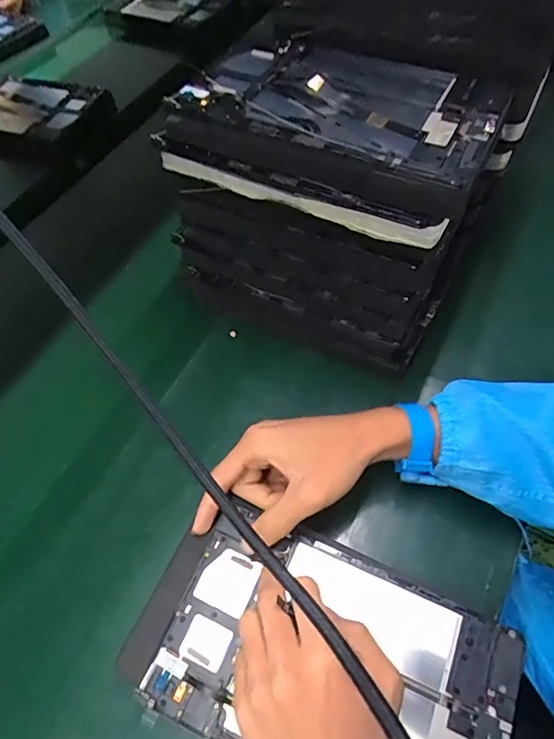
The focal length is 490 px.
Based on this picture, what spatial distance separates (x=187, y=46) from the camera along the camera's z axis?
85.4 centimetres

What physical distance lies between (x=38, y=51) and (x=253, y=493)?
0.96m

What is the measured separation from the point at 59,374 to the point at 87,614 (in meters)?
0.30

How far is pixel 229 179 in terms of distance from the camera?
1.302 feet

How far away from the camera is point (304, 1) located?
40.9 cm

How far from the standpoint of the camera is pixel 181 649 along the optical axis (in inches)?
14.25

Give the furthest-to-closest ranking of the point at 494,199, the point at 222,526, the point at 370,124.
the point at 494,199
the point at 222,526
the point at 370,124

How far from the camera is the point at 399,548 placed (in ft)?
1.32

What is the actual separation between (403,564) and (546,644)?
5.17 inches

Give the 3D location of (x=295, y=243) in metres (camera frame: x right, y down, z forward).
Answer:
(0.016, -0.111, 0.429)

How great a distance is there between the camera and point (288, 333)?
50.5 centimetres

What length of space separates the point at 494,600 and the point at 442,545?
53 mm

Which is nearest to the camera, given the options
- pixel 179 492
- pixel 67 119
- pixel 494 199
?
pixel 179 492

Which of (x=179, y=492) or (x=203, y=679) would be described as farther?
(x=179, y=492)

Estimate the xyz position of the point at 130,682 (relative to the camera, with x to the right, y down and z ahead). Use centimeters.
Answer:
(-11.1, 23.6, 36.8)

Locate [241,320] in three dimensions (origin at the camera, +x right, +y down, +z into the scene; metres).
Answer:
(-0.039, -0.052, 0.525)

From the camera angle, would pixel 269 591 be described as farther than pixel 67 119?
No

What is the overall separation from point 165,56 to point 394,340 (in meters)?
0.80

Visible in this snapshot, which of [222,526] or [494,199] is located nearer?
[222,526]

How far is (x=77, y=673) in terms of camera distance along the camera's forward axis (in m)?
0.37

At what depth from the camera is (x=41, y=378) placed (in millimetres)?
593

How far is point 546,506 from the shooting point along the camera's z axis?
37.9 centimetres

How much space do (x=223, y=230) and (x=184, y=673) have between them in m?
0.37
